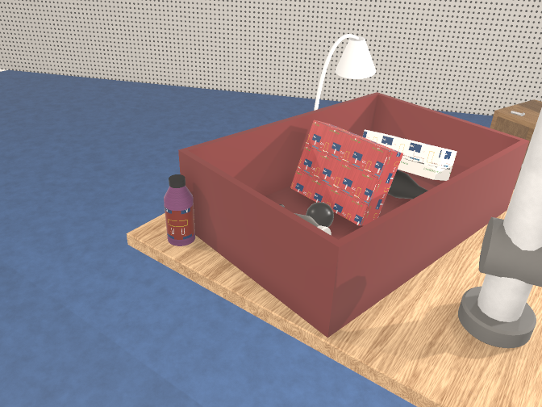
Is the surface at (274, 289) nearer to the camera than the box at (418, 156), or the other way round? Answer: the surface at (274, 289)
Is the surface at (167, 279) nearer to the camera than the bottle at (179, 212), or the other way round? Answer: the bottle at (179, 212)
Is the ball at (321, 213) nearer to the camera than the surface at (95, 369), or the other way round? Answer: the ball at (321, 213)
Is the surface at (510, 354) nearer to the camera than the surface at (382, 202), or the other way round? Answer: the surface at (510, 354)
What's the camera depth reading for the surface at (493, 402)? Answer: 64.4 cm
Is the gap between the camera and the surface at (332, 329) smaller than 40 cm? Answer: no
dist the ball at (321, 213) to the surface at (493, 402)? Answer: 44.4 cm
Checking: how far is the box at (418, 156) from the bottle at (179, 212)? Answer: 50.1 cm
